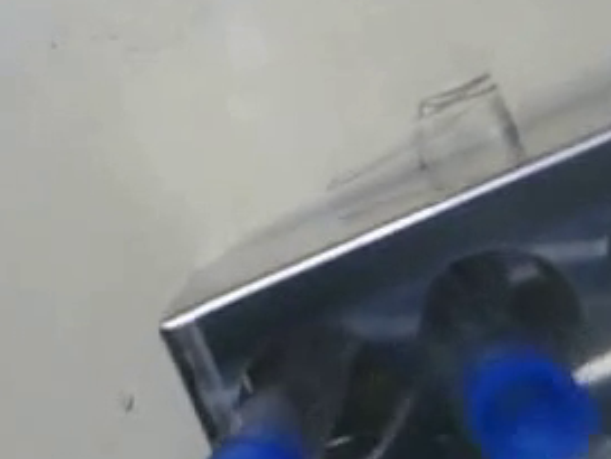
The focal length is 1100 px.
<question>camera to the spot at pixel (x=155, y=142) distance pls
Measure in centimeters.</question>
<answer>About 23 cm</answer>
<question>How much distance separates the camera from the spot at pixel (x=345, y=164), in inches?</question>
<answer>About 9 in</answer>
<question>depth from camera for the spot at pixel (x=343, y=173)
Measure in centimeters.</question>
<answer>About 23 cm</answer>
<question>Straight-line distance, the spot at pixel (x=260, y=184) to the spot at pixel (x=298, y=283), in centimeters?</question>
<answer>About 9 cm</answer>
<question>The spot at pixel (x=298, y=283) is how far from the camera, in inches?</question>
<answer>About 6 in</answer>
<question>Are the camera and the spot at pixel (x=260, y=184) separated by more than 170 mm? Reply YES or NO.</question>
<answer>YES</answer>
